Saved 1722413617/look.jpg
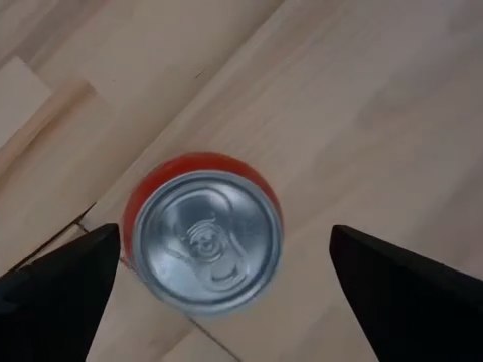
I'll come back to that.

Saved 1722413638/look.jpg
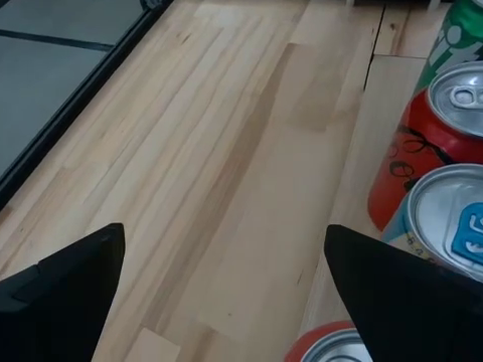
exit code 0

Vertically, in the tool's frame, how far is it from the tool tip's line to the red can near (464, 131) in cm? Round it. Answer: I'd say 3 centimetres up.
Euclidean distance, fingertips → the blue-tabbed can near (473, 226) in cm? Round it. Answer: 9 centimetres, roughly.
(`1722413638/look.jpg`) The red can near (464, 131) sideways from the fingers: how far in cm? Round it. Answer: Close to 12 centimetres right.
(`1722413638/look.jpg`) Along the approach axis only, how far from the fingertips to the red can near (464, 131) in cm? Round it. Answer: Estimated 6 centimetres.
